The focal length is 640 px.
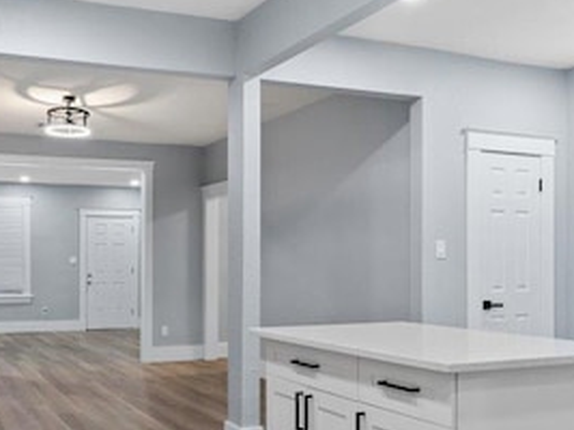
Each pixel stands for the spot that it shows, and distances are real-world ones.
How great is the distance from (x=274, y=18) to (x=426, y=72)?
157cm

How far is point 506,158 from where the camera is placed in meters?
5.35

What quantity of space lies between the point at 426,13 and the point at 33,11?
7.89 ft

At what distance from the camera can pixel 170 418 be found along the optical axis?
4787 mm

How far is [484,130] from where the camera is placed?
17.3 ft

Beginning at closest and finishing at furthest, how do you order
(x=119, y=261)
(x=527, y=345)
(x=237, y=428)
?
(x=527, y=345)
(x=237, y=428)
(x=119, y=261)

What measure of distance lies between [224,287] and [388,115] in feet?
12.9

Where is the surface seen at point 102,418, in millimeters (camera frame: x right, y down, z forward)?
(-1420, 1566, 4669)

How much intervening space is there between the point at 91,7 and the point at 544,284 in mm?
3987

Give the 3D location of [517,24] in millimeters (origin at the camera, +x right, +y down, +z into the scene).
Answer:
(1398, -1197, 4687)

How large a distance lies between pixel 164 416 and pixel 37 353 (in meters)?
3.81

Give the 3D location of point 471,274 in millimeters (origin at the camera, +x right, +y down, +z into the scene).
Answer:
(1281, 449, 5071)

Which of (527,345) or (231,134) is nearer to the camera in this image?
(527,345)

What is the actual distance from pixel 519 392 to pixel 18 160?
618cm

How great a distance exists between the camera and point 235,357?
4.06 metres

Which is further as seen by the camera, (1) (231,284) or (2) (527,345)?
(1) (231,284)

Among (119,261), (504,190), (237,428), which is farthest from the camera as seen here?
(119,261)

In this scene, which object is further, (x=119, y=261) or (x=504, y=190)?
(x=119, y=261)

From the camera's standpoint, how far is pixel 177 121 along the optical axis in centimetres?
675

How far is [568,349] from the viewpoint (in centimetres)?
248

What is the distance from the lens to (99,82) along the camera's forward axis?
5181 mm

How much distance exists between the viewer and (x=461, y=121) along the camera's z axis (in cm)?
520

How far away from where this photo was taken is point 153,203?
25.5 feet
